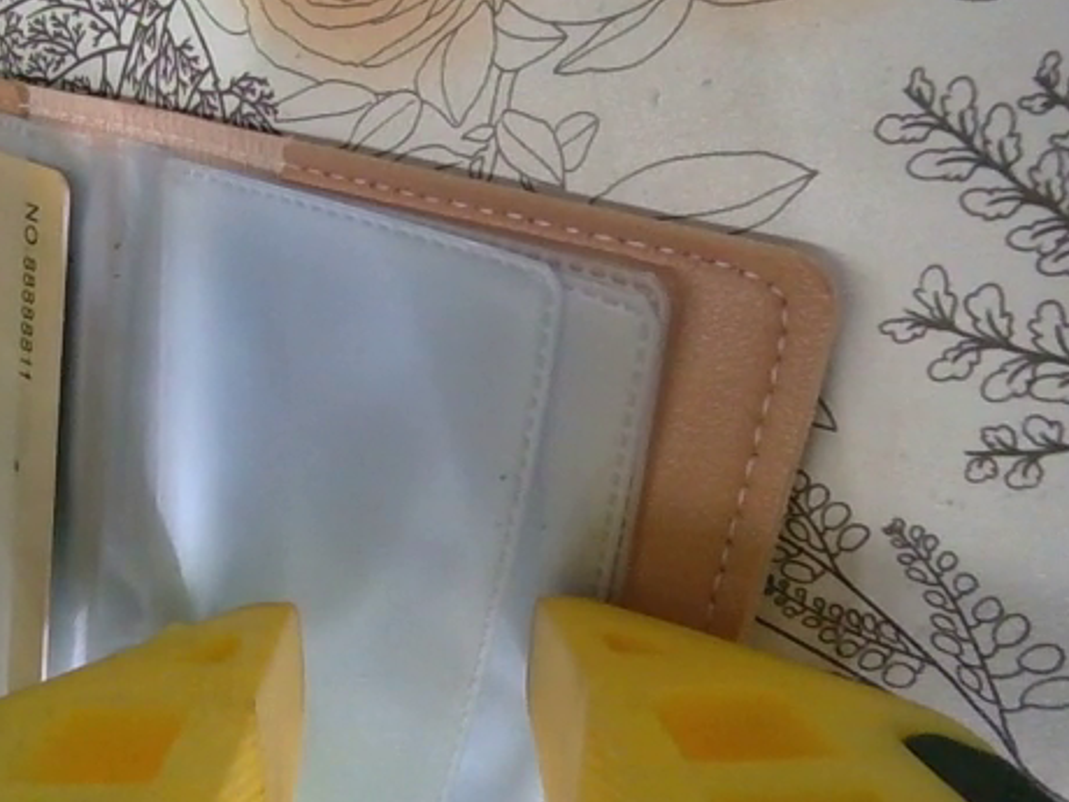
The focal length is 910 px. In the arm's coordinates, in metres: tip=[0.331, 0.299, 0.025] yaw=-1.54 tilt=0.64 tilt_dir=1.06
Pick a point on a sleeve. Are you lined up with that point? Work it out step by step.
Sleeve: at (361, 417)
Going straight down, the gripper lands at: (458, 615)
Offset right in the picture ≈ -0.011 m
Offset up in the picture ≈ 0.021 m
Picture right, in the arm's axes = (cos(yaw), sin(yaw)) = (cos(-1.54), sin(-1.54)) = (0.031, -1.000)
Picture up, in the arm's axes = (-sin(yaw), cos(yaw)) = (1.000, 0.031)
Move = offset right × picture right + offset up × picture up = -0.011 × (0.031, -1.000) + 0.021 × (1.000, 0.031) = (0.021, 0.012) m
Target = tip + move = (0.331, 0.299) + (0.021, 0.012) = (0.352, 0.311) m
Distance to move = √(0.021² + 0.012²) = 0.024 m
Lined up (within 0.02 m)? 0.024 ≥ 0.02, so no
